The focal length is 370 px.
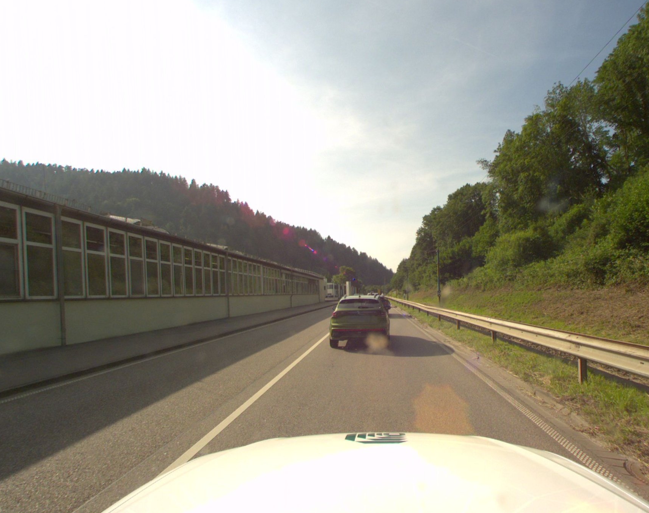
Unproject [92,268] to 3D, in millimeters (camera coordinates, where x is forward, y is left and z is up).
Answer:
(13063, 7441, -473)

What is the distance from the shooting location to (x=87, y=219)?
13.0 m

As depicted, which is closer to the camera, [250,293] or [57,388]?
[57,388]

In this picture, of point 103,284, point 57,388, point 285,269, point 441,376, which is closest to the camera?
point 441,376

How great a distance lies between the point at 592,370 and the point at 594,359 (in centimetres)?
165

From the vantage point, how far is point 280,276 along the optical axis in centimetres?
3623

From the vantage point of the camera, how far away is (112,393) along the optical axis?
6260 mm

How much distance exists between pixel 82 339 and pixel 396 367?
10.2 metres

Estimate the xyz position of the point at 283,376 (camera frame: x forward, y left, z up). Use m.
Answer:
(6.97, 0.75, -2.27)

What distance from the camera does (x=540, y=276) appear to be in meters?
30.1

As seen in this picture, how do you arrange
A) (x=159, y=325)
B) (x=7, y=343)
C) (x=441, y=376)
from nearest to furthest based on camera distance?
(x=441, y=376), (x=7, y=343), (x=159, y=325)

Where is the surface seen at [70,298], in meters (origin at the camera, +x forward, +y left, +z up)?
(11.96, 7.47, -1.31)

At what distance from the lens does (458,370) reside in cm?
683

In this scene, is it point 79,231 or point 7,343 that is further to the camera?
point 79,231

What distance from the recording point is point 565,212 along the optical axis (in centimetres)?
4871

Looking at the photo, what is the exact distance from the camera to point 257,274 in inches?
1160

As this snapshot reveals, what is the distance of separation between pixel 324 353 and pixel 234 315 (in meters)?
16.1

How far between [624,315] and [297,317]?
18952mm

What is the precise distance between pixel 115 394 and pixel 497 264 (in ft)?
131

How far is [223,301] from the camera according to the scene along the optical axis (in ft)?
75.1

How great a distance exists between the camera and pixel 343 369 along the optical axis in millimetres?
7444

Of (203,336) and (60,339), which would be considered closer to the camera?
(60,339)

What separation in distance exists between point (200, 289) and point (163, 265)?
339 cm
